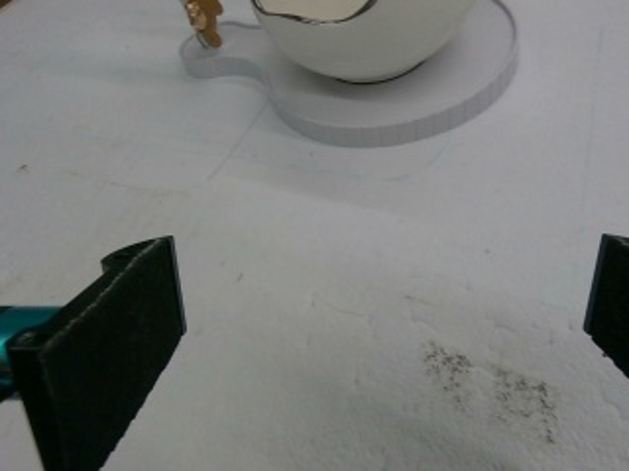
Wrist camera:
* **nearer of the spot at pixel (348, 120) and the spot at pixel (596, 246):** spot at pixel (596, 246)
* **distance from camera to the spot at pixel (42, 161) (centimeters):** 33
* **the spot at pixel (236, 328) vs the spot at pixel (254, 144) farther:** spot at pixel (254, 144)
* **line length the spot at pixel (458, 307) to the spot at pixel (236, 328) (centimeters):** 10
